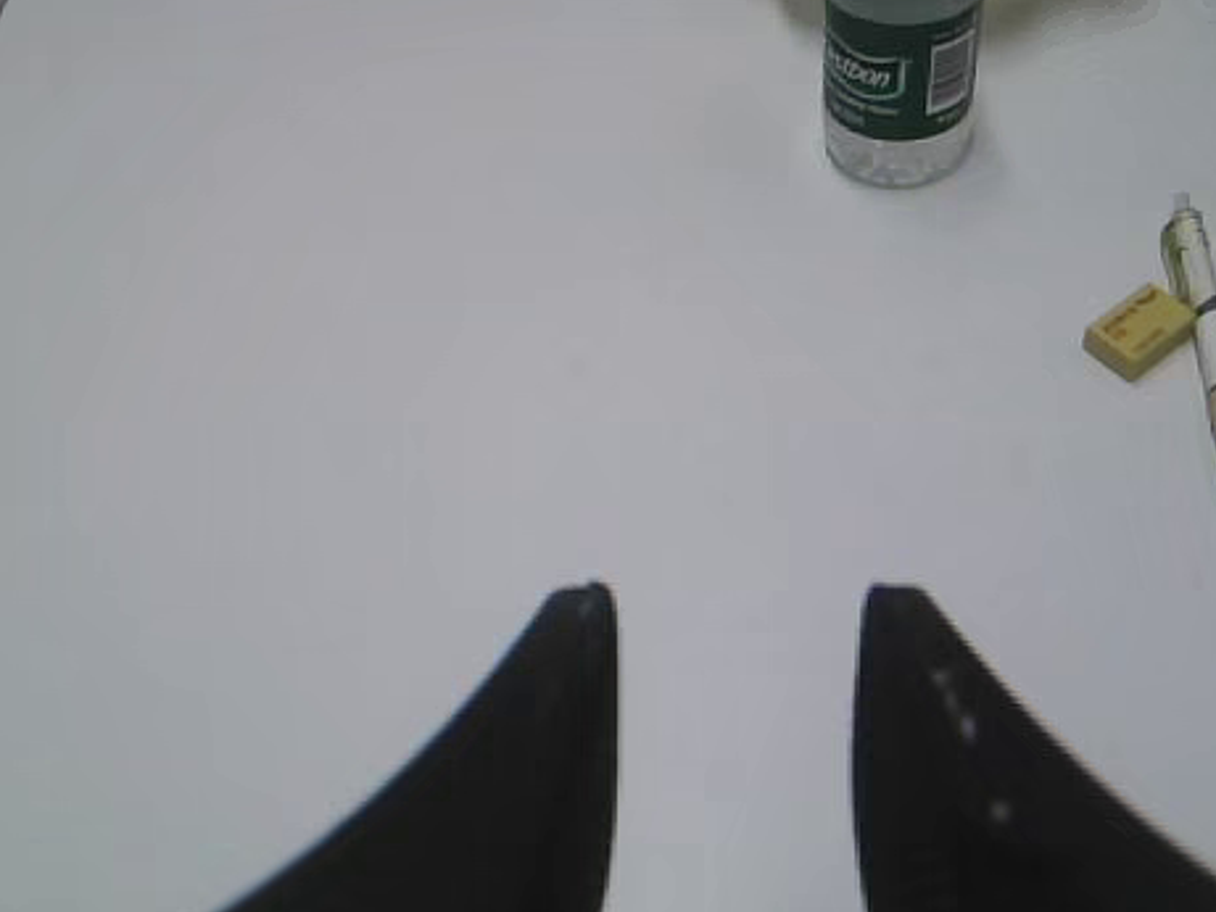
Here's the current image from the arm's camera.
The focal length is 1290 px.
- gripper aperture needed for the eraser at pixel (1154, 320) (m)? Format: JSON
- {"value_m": 0.023}
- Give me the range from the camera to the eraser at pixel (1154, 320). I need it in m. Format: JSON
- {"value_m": 0.438}
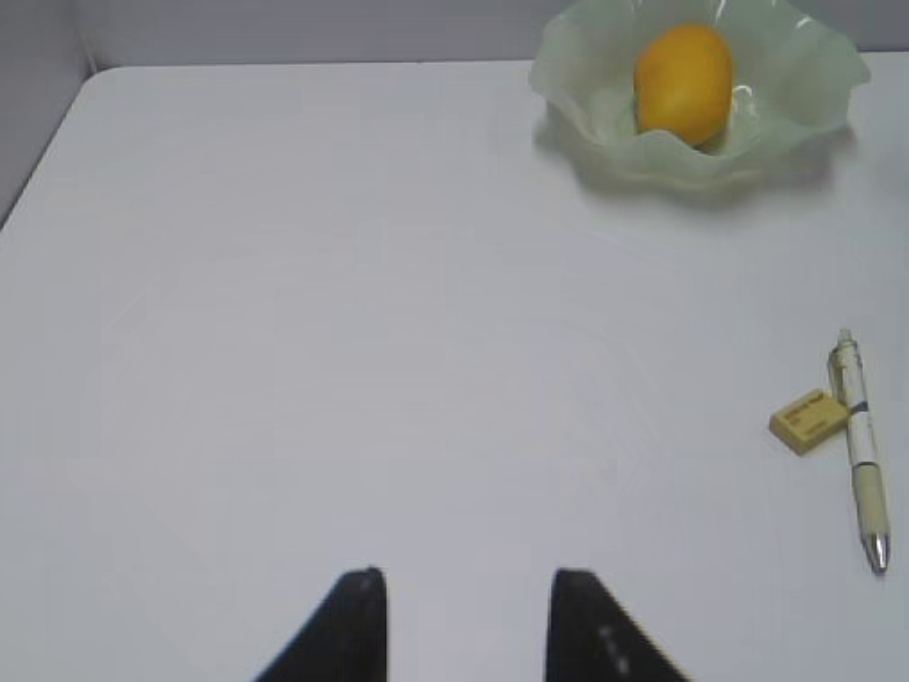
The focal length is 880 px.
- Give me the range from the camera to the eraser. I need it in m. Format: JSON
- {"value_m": 0.428}
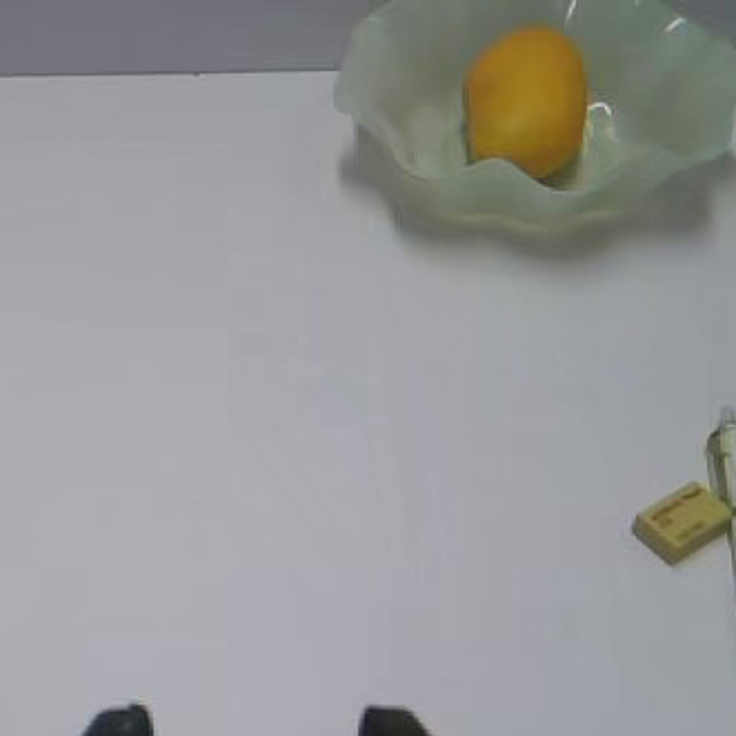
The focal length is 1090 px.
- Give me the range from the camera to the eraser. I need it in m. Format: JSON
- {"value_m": 0.426}
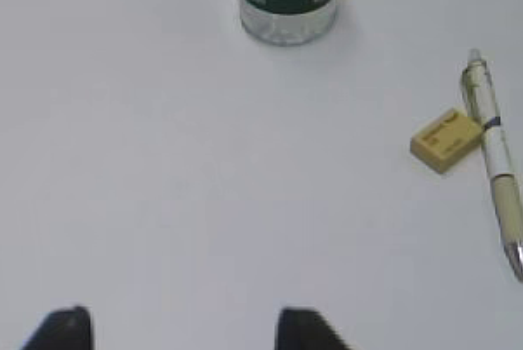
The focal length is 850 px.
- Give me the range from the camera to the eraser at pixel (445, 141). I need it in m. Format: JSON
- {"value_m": 0.436}
